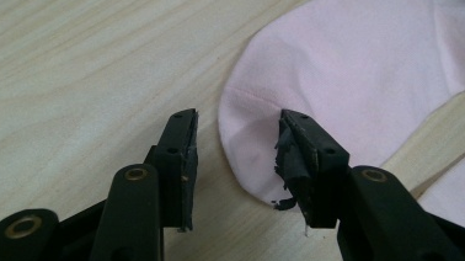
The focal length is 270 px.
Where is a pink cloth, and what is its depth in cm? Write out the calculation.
Pixel: (361, 59)
Edge pixels: (311, 1), (399, 146)
Size in pixels = sqrt((399 - 311)^2 + (146 - 1)^2) = 170 px
Actual size: about 8.4 cm
Distance from the camera = focal length * actual size / size in pixels = 270 * 8.4 / 170 = 13.3 cm
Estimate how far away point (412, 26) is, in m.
0.141
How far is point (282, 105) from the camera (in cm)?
11.3
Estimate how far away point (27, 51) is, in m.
0.121
